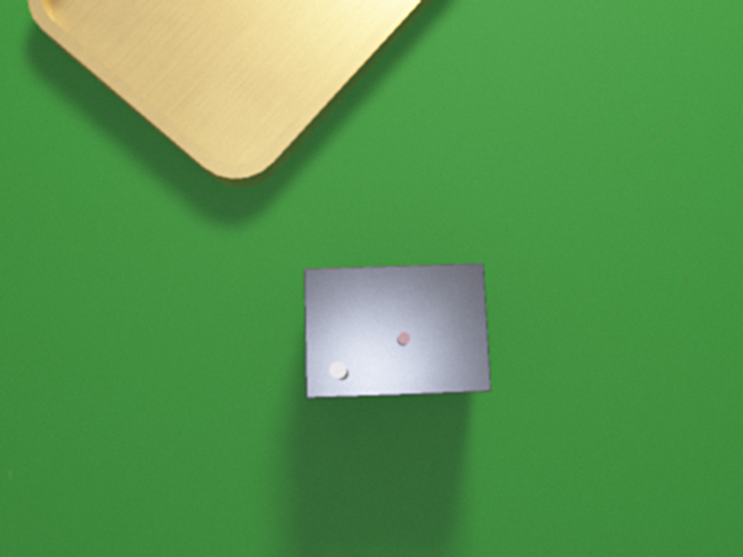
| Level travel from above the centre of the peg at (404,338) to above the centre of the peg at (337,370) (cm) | 2.4 centimetres |
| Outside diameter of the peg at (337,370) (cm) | 0.5 centimetres |
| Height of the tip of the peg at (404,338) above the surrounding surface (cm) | 0.6 centimetres |
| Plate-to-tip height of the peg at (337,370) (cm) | 3.9 centimetres |
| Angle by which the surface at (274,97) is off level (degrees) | 0 deg |
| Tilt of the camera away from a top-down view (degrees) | 9 deg |
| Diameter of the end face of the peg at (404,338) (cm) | 0.4 centimetres |
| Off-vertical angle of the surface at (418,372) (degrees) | 90 deg |
